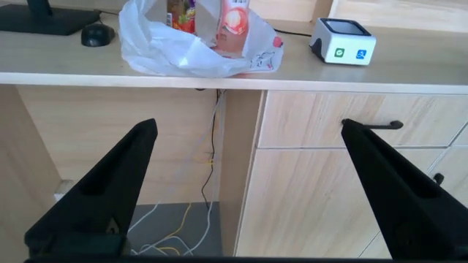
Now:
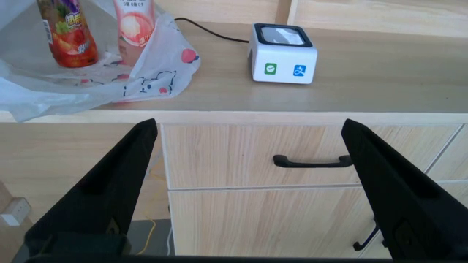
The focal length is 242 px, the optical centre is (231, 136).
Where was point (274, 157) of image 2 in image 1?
[342, 120]
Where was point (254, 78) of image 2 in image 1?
[326, 60]
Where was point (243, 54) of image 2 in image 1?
[302, 44]
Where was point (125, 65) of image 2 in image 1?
[219, 50]
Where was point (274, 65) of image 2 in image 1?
[342, 49]
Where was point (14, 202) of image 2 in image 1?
[63, 184]
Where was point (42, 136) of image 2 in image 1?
[98, 121]
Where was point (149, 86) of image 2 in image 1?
[261, 62]
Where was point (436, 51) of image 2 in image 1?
[453, 43]
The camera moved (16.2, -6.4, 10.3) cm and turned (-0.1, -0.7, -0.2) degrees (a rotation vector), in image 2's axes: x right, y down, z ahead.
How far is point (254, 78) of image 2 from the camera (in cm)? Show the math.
In image 1: (326, 60)
Lens distortion: small
Corrected for the turn = (326, 60) rotated by (0.1, 0.7, 0.2) degrees = (330, 60)
Parallax in x = 330 - 254 = 76 px
Pixels from centre = 330 - 231 = 99 px
Depth = (focal length × move right - pixels from centre × move ahead) / parallax = (242 × 16.2 - 99 × 10.3) / 76 = (3920.4 - 1019.7) / 76 = 2900.7 / 76 = 38.2 cm
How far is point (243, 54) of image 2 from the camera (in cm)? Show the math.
In image 1: (302, 44)
Lens distortion: small
Corrected for the turn = (302, 44) rotated by (0.1, 0.7, 0.2) degrees = (306, 43)
Parallax in x = 306 - 243 = 63 px
Pixels from centre = 306 - 231 = 75 px
Depth = (focal length × move right - pixels from centre × move ahead) / parallax = (242 × 16.2 - 75 × 10.3) / 63 = (3920.4 - 772.5) / 63 = 3147.9 / 63 = 50.0 cm
